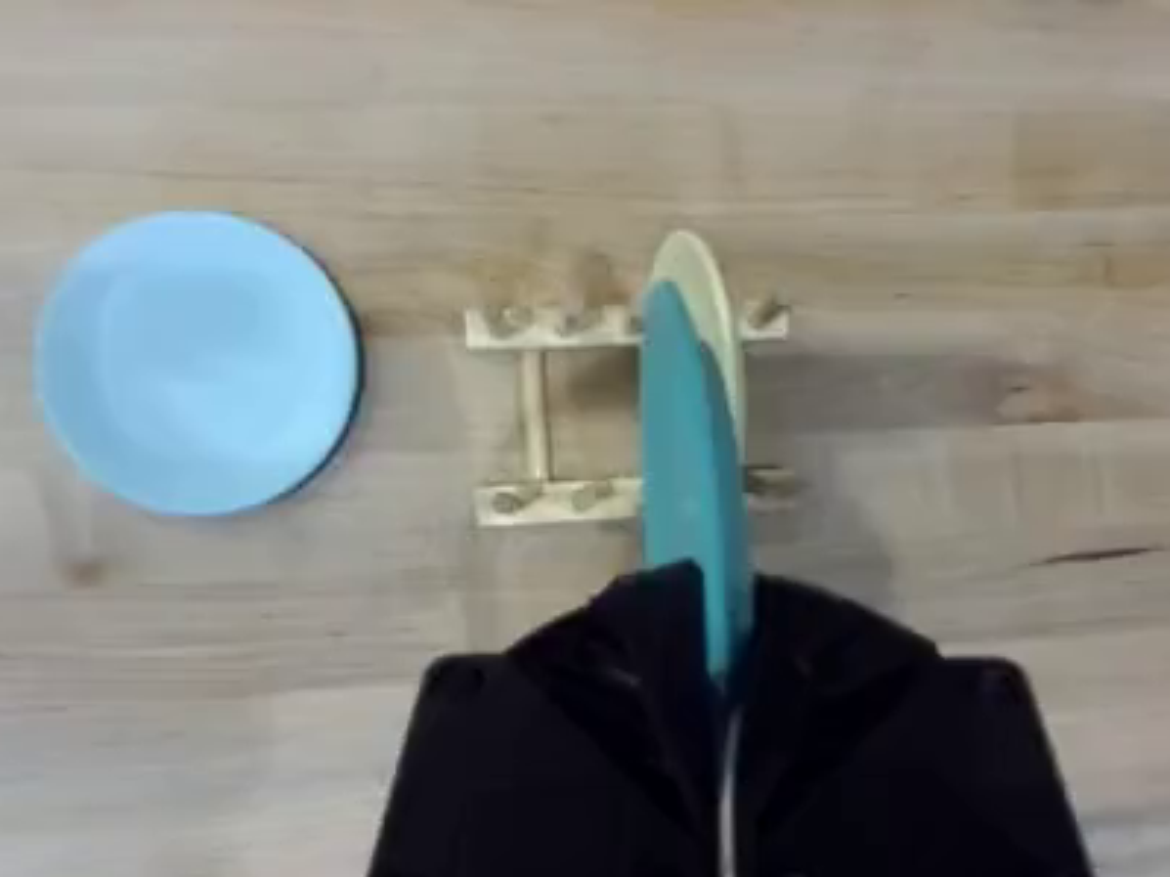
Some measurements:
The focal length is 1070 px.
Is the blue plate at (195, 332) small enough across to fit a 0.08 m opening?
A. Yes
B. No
B.
